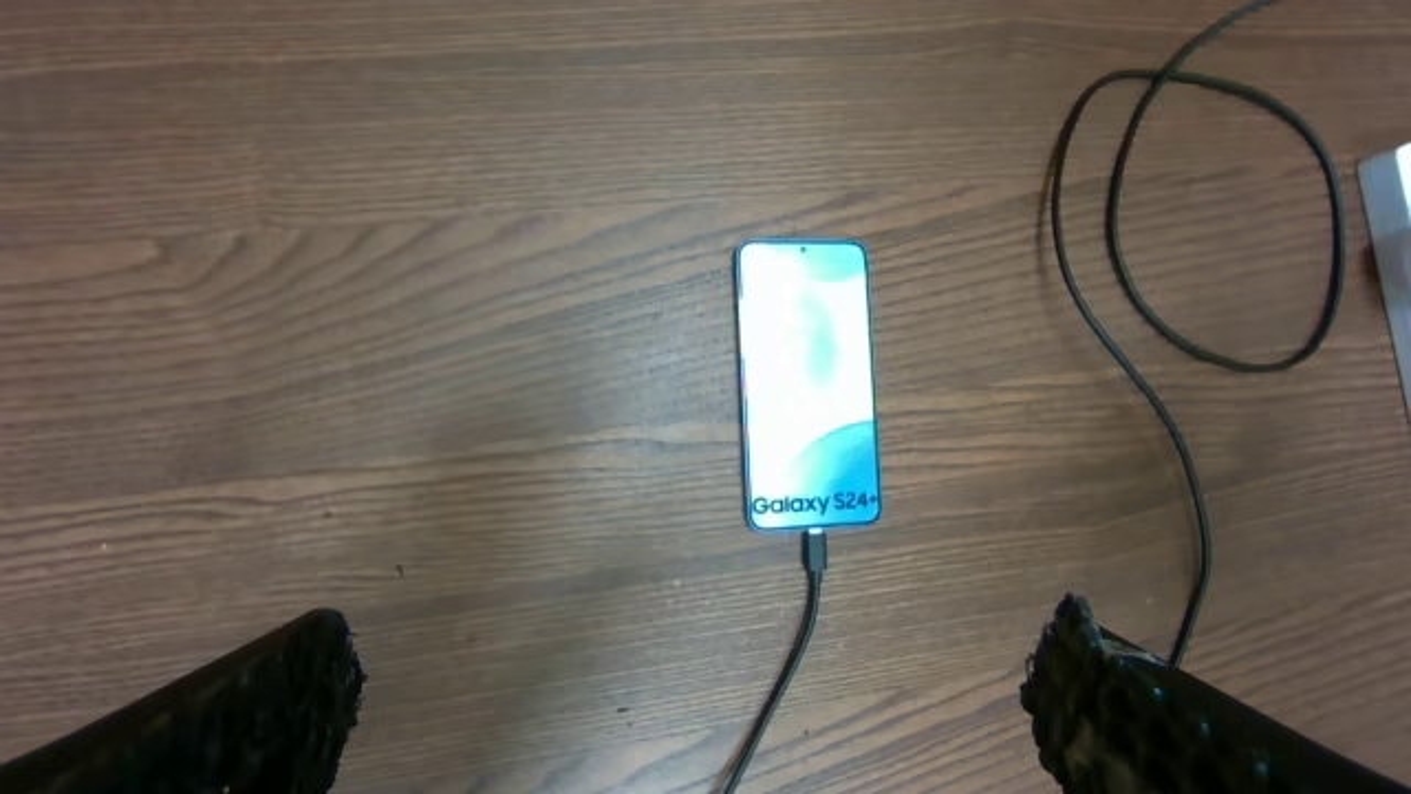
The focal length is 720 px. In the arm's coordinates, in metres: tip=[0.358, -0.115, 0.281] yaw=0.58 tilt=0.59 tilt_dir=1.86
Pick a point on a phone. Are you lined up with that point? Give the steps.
Phone: at (801, 276)
Going straight down, the gripper lands at: (601, 515)
Gap right in the picture ~ 0.107 m
Gap up in the picture ~ 0.132 m
Picture right, in the arm's axes = (cos(yaw), sin(yaw)) = (cos(0.58), sin(0.58)) = (0.836, 0.548)
Picture up, in the arm's axes = (-sin(yaw), cos(yaw)) = (-0.548, 0.836)
Move = gap right * picture right + gap up * picture up = 0.107 * (0.836, 0.548) + 0.132 * (-0.548, 0.836) = (0.017, 0.169) m
Target = tip + move = (0.358, -0.115) + (0.017, 0.169) = (0.375, 0.054) m
Length of the move = sqrt(0.017**2 + 0.169**2) = 0.170 m
Lined up (within 0.02 m)? 0.170 >= 0.02, so no
